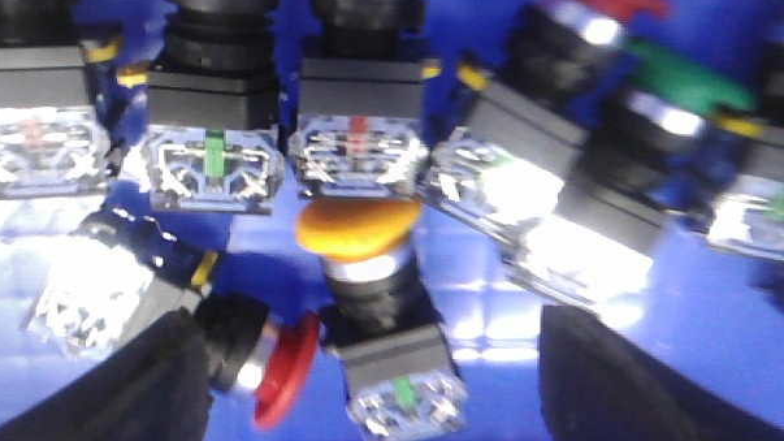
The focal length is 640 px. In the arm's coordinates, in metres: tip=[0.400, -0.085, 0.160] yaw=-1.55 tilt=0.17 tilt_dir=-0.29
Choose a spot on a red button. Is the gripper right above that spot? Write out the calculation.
Red button: pixel (287, 371)
Spot straight below the gripper: (351, 283)
Error right in the image ≈ -0.018 m
Error up in the image ≈ -0.028 m
Image right, in the arm's axes = (cos(yaw), sin(yaw)) = (cos(-1.55), sin(-1.55)) = (0.021, -1.000)
Image up, in the arm's axes = (-sin(yaw), cos(yaw)) = (1.000, 0.021)
Move = error right × image right + error up × image up = -0.018 × (0.021, -1.000) + (-0.028) × (1.000, 0.021) = (-0.028, 0.017) m
Target = tip + move = (0.400, -0.085) + (-0.028, 0.017) = (0.372, -0.068) m
Length of the move = √((-0.028)² + 0.017²) = 0.033 m
Lined up (within 0.02 m)? 0.033 ≥ 0.02, so no
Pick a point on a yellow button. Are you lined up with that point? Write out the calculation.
Yellow button: pixel (356, 225)
Spot straight below the gripper: (351, 283)
Error right in the image ≈ 0.000 m
Error up in the image ≈ 0.018 m
Image right, in the arm's axes = (cos(yaw), sin(yaw)) = (cos(-1.55), sin(-1.55)) = (0.021, -1.000)
Image up, in the arm's axes = (-sin(yaw), cos(yaw)) = (1.000, 0.021)
Move = error right × image right + error up × image up = 0.000 × (0.021, -1.000) + 0.018 × (1.000, 0.021) = (0.018, 0.000) m
Target = tip + move = (0.400, -0.085) + (0.018, 0.000) = (0.418, -0.085) m
Length of the move = √(0.018² + 0.000²) = 0.018 m
Lined up (within 0.02 m)? 0.018 < 0.02, so yes
